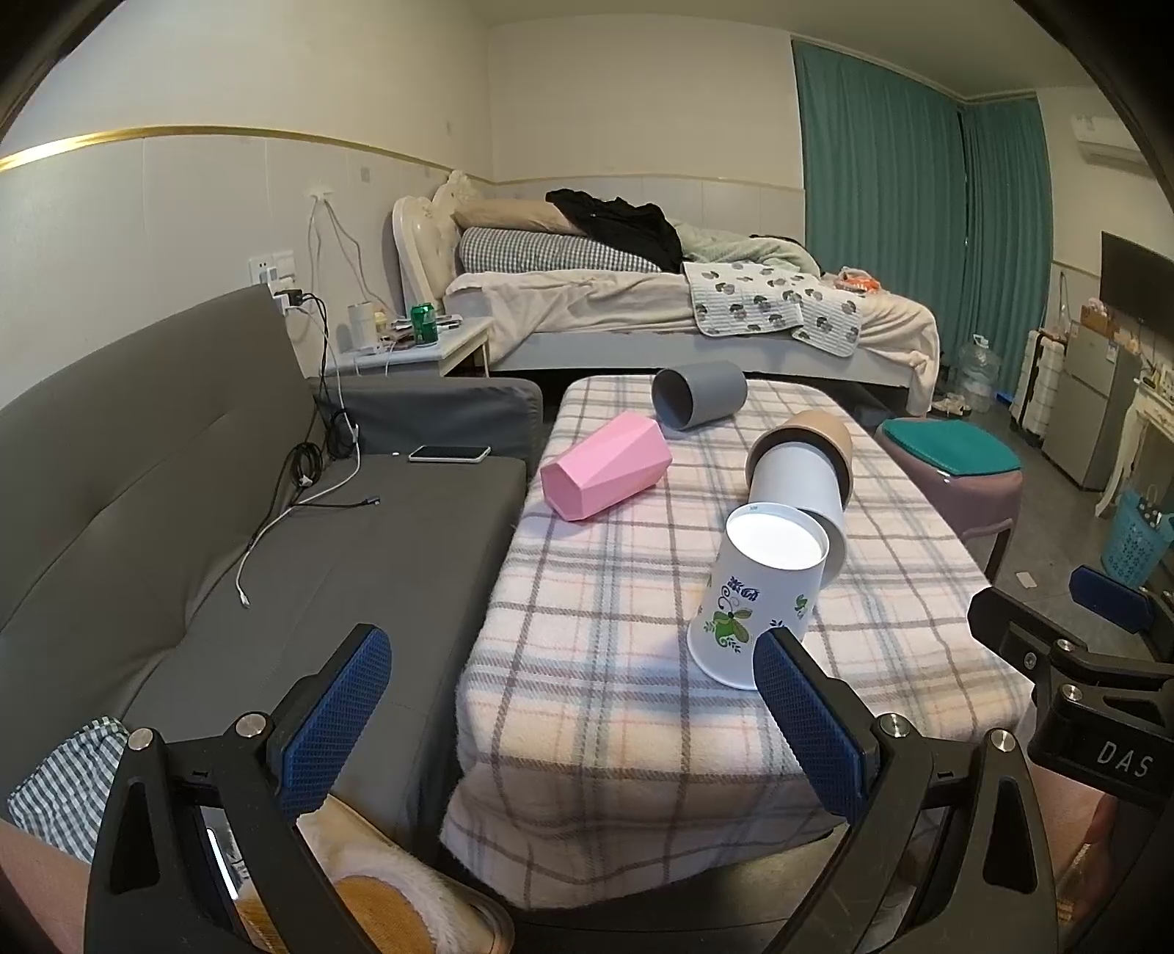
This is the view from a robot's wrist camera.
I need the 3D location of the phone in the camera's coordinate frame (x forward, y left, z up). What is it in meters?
[0.910, 0.249, 0.097]
